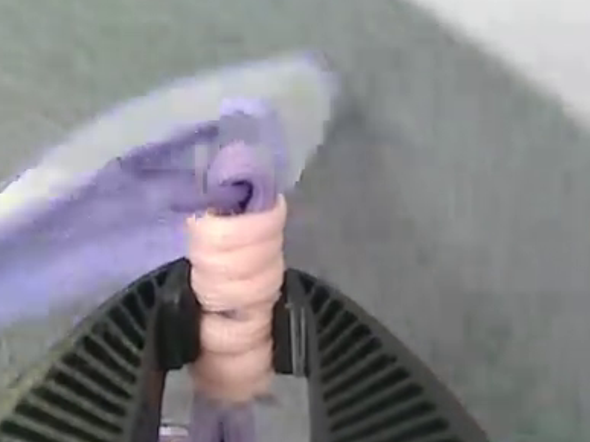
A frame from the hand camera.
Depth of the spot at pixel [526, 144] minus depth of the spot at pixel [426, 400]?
approx. 12.9 inches
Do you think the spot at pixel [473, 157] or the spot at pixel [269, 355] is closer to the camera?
the spot at pixel [269, 355]
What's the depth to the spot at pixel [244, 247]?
approx. 4.7 inches
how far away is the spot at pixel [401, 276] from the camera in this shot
approx. 14.5 inches
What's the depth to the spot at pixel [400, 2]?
approx. 16.8 inches
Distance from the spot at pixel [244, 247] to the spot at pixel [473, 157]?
approx. 12.4 inches
